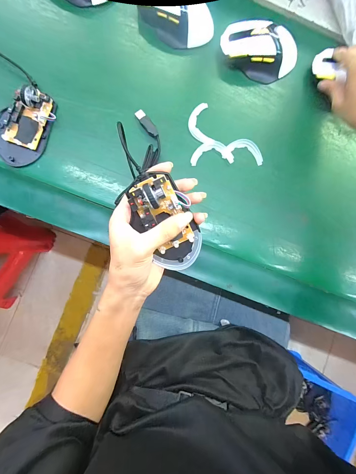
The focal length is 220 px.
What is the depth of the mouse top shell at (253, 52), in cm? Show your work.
Edge pixels: (221, 51), (297, 51)
True size: about 11.5 cm
Size in the image = 297 - 221 = 76 px
Depth = focal length * true size / size in the image = 220 * 11.5 / 76 = 33.3 cm
